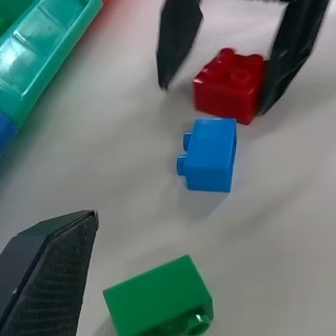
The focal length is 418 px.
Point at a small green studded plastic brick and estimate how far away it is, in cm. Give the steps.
Pixel: (157, 305)
Opposite edges: (116, 328), (206, 289)
Span in the image = sqrt((206 - 116)^2 + (328 - 289)^2) = 98 px
Physical span ≈ 3.1 cm
Distance = focal length * physical span / span in the image = 418 * 3.1 / 98 = 13.2 cm
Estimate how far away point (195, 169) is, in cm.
17.8
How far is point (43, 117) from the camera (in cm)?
23.0
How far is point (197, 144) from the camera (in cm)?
18.5
